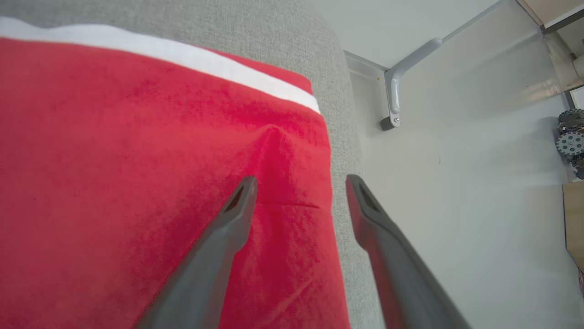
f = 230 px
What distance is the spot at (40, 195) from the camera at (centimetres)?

8.5 cm.

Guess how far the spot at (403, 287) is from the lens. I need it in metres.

Depth: 0.063 m.

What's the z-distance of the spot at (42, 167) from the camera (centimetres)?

8.7 cm or so.

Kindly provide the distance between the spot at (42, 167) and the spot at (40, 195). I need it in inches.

Around 0.4 in.

